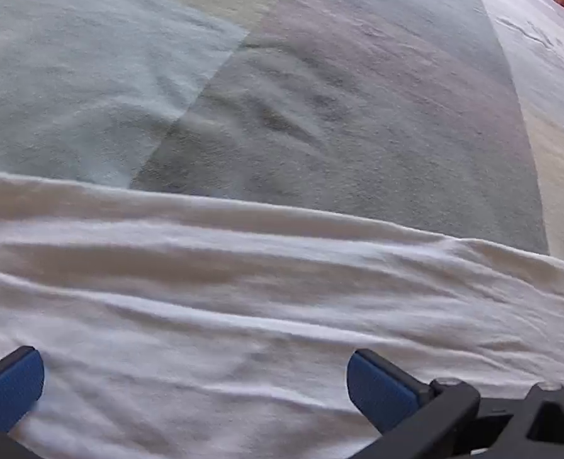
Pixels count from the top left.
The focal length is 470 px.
Question: What is the distance between the camera and the point at (483, 310)?
A: 21.6 cm B: 11.8 cm
Answer: A

Question: What is the distance between the camera and the point at (498, 87)?
A: 103.6 cm B: 40.1 cm C: 24.9 cm D: 64.4 cm
Answer: B

Question: What is the distance between the camera and the point at (515, 321)?
A: 45.3 cm B: 22.0 cm C: 93.3 cm D: 192.0 cm
Answer: B

Question: What is the distance between the camera and the point at (333, 301)?
A: 9.2 cm B: 19.4 cm
Answer: B

Question: What is the distance between the camera and the point at (112, 116)?
A: 22.0 cm B: 11.1 cm
Answer: A

Question: What is the distance between the camera and the point at (508, 321)?
A: 76.0 cm B: 11.7 cm C: 40.7 cm D: 21.8 cm
Answer: D

Question: Report the depth value at the point at (460, 304).
A: 21.3 cm B: 12.1 cm C: 37.5 cm D: 66.1 cm
Answer: A

